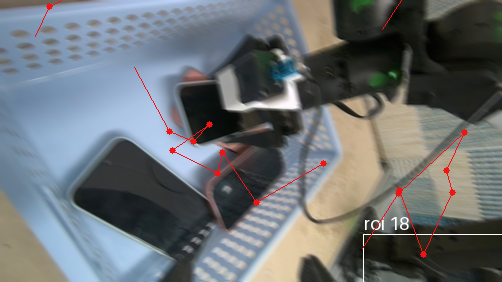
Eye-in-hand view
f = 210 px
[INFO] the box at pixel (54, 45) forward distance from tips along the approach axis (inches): 4.4
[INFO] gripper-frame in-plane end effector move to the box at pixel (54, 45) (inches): 5.8 left; 3.1 up
